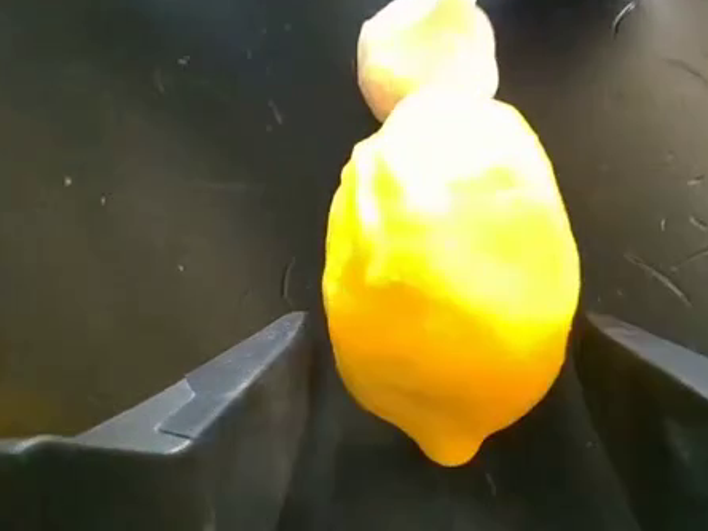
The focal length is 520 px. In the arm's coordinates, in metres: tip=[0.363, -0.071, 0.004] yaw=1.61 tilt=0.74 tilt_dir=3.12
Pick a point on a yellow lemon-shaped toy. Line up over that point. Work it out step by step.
Yellow lemon-shaped toy: pixel (452, 316)
Going straight down, the gripper lands at: (453, 334)
Gap right in the picture ~ -0.005 m
Gap up in the picture ~ -0.003 m
Picture right, in the arm's axes = (cos(yaw), sin(yaw)) = (cos(1.61), sin(1.61)) = (-0.039, 0.999)
Picture up, in the arm's axes = (-sin(yaw), cos(yaw)) = (-0.999, -0.039)
Move = gap right * picture right + gap up * picture up = -0.005 * (-0.039, 0.999) + (-0.003) * (-0.999, -0.039) = (0.003, -0.005) m
Goal = tip + move = (0.363, -0.071) + (0.003, -0.005) = (0.366, -0.076) m
Length of the move = sqrt(0.003**2 + (-0.005)**2) = 0.006 m
Lined up before moving (within 0.02 m)? 0.006 < 0.02, so yes
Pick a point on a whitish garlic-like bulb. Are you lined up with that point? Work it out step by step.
Whitish garlic-like bulb: pixel (428, 37)
Going straight down, the gripper lands at: (453, 334)
Gap right in the picture ~ -0.006 m
Gap up in the picture ~ 0.065 m
Picture right, in the arm's axes = (cos(yaw), sin(yaw)) = (cos(1.61), sin(1.61)) = (-0.039, 0.999)
Picture up, in the arm's axes = (-sin(yaw), cos(yaw)) = (-0.999, -0.039)
Move = gap right * picture right + gap up * picture up = -0.006 * (-0.039, 0.999) + 0.065 * (-0.999, -0.039) = (-0.065, -0.009) m
Goal = tip + move = (0.363, -0.071) + (-0.065, -0.009) = (0.298, -0.080) m
Length of the move = sqrt((-0.065)**2 + (-0.009)**2) = 0.066 m
Lined up (within 0.02 m)? 0.066 >= 0.02, so no
